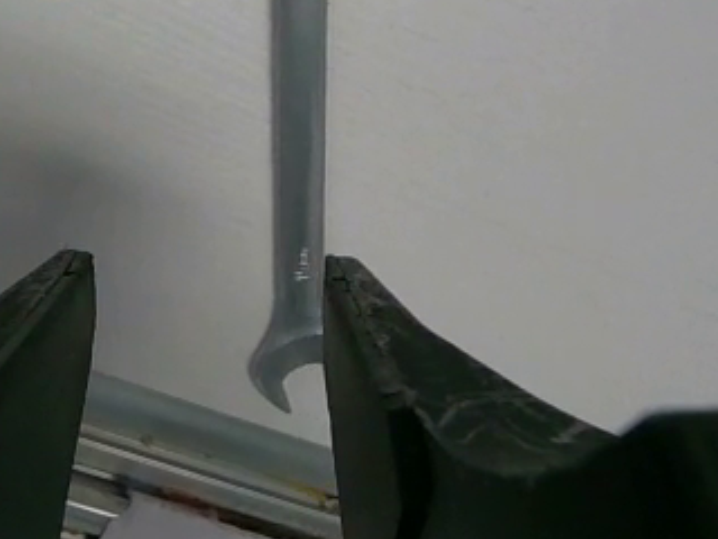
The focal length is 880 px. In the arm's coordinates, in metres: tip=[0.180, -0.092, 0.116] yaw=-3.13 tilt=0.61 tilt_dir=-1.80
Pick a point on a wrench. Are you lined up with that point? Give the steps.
Wrench: pixel (290, 344)
Spot straight below the gripper: (158, 120)
Error right in the picture ≈ 0.040 m
Error up in the picture ≈ -0.073 m
Picture right, in the arm's axes = (cos(yaw), sin(yaw)) = (cos(-3.13), sin(-3.13)) = (-1.000, -0.012)
Picture up, in the arm's axes = (-sin(yaw), cos(yaw)) = (0.012, -1.000)
Move = error right · picture right + error up · picture up = 0.040 · (-1.000, -0.012) + (-0.073) · (0.012, -1.000) = (-0.041, 0.073) m
Goal = tip + move = (0.180, -0.092) + (-0.041, 0.073) = (0.139, -0.019) m
Distance to move = √((-0.041)² + 0.073²) = 0.084 m
Lined up (within 0.02 m)? 0.084 ≥ 0.02, so no
